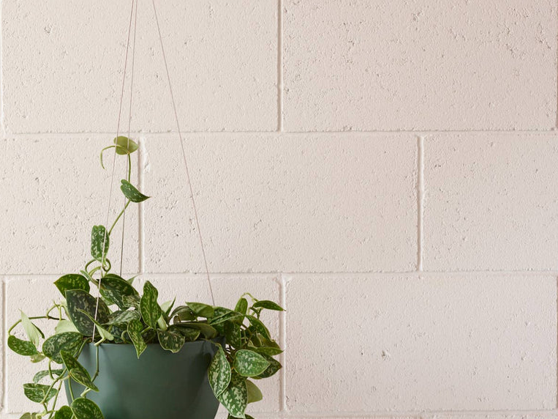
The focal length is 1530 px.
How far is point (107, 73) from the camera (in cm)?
214.8
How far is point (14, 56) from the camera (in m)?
2.149
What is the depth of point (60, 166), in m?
2.157
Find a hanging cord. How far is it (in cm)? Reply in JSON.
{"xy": [176, 123], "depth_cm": 215.0}
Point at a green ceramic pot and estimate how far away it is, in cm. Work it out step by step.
Position in the image: (150, 397)
Endpoints: (64, 388), (217, 403)
Size in the image = sqrt((217 - 64)^2 + (403 - 388)^2) = 154 px
Physical size ≈ 18.2 cm
Distance from the camera = focal length * physical size / size in the image = 1530 * 18.2 / 154 = 180.8 cm
